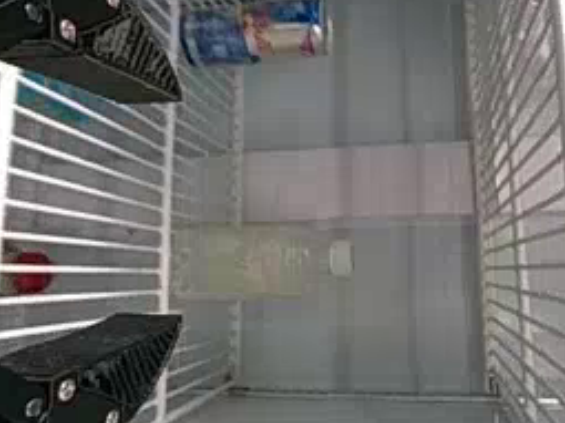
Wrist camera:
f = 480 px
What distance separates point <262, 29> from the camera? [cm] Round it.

about 42cm

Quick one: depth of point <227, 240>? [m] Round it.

about 0.41m

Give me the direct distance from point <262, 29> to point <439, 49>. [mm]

about 245mm

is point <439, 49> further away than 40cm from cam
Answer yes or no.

yes

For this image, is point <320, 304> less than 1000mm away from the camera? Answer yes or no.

yes

